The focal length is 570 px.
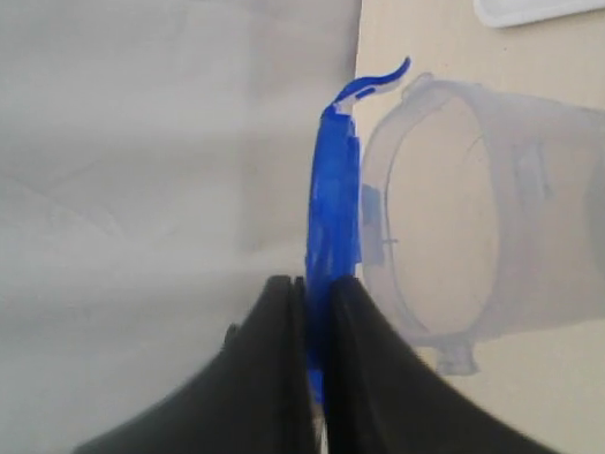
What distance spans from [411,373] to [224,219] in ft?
1.68

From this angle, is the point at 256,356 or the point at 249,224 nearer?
the point at 256,356

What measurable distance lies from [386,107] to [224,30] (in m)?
0.17

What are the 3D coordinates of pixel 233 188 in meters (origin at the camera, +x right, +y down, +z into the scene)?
(-0.071, -0.040, 0.580)

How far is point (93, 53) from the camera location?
517mm

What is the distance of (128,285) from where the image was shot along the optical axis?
0.57m

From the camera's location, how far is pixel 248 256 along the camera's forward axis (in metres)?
0.60

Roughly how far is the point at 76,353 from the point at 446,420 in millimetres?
556

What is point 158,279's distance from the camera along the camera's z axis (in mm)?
575

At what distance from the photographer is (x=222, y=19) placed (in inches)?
21.45

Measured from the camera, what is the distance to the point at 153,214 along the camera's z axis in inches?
22.08

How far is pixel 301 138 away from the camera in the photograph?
0.59 metres

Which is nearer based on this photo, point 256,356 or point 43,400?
point 256,356

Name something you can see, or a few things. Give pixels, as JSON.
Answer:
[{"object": "clear container", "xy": [509, 233]}, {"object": "blue lid", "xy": [333, 186]}]

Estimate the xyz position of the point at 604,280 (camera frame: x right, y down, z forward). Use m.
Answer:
(0.081, 0.014, 0.151)

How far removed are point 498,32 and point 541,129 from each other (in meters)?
0.27

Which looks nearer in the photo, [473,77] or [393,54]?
[473,77]

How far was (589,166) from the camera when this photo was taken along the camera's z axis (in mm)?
148
